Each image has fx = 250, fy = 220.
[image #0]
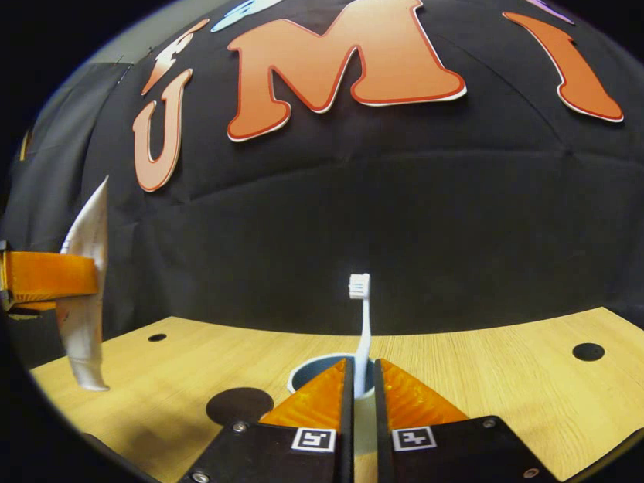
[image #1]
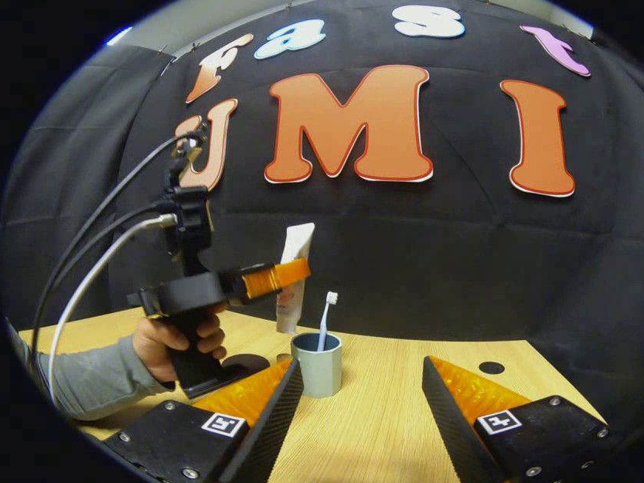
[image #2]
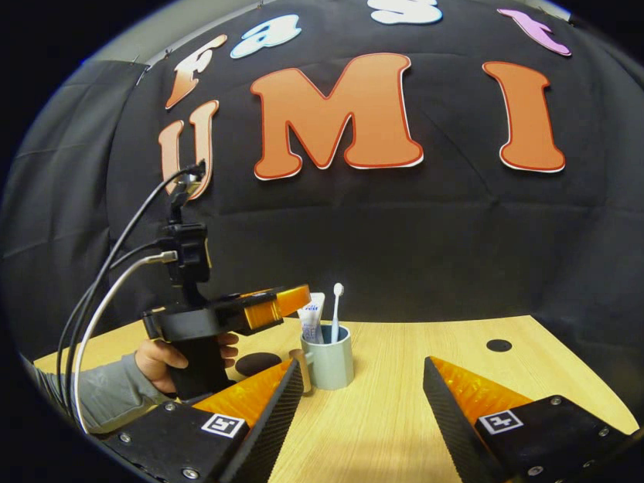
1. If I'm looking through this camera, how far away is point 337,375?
around 31.2 cm
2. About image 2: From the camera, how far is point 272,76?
around 45.2 cm
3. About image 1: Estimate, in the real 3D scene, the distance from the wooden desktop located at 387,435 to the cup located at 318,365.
around 14.5 cm
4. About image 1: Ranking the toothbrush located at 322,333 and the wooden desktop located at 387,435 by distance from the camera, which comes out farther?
the toothbrush
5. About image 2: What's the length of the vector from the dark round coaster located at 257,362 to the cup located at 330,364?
around 17.3 cm
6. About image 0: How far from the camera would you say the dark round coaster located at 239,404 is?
around 23.0 cm
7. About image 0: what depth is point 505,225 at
around 25.6 cm
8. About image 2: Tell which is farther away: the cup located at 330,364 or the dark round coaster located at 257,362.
the dark round coaster
